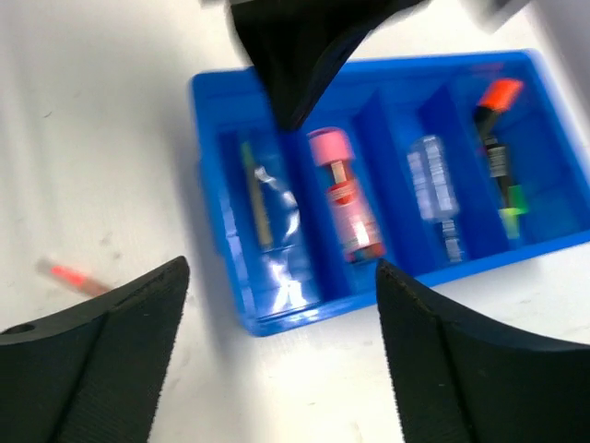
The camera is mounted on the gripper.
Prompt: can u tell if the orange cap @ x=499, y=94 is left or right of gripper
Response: Right

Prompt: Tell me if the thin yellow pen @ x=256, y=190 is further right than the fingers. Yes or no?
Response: No

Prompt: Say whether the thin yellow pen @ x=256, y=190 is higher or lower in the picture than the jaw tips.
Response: Higher

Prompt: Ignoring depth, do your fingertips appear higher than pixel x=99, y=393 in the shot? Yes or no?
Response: Yes

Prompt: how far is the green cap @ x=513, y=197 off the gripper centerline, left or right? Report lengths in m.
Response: 0.240 metres right

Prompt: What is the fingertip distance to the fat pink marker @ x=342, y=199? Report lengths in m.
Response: Around 0.175 metres

